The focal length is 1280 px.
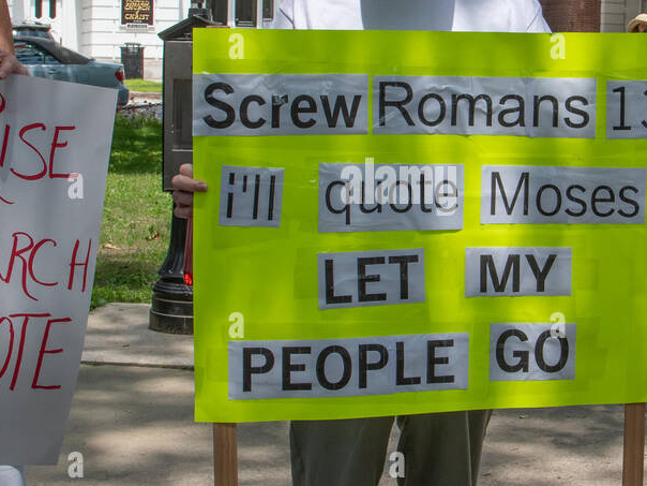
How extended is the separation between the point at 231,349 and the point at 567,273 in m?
0.79

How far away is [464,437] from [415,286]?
372 millimetres

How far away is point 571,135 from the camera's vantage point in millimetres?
2953

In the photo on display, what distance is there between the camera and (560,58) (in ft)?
9.65

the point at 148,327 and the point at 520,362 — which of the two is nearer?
the point at 520,362

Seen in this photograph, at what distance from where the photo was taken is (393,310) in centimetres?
291

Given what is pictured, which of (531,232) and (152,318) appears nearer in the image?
(531,232)

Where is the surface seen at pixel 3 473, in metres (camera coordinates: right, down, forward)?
(-0.66, 0.47, 2.68)

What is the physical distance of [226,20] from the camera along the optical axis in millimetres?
40025

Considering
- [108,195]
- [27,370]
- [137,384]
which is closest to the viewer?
[27,370]

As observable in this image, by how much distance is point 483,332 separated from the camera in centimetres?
294

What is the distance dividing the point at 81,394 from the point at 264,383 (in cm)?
343

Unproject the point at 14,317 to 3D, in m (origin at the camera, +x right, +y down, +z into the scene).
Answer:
(-0.65, 0.16, 2.77)

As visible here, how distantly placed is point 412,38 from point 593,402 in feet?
3.12

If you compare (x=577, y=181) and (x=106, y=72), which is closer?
(x=577, y=181)

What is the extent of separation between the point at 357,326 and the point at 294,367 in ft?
0.56

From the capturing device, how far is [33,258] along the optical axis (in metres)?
2.78

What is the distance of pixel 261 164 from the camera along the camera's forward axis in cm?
287

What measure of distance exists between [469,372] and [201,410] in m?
0.61

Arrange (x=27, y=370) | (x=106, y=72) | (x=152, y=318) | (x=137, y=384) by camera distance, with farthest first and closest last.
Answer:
1. (x=106, y=72)
2. (x=152, y=318)
3. (x=137, y=384)
4. (x=27, y=370)

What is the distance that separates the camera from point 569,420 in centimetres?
573

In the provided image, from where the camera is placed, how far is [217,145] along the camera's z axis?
2.84m

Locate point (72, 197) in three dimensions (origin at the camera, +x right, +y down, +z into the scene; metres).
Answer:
(-0.54, -0.10, 2.79)
